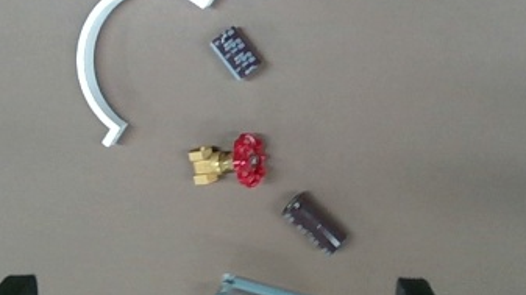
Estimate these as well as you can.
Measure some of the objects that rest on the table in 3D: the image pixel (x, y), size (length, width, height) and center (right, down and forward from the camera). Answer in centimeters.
black capacitor: [303, 211]; [6.4, 2.9, 2.3]; [5.3, 7.3, 61.0] cm

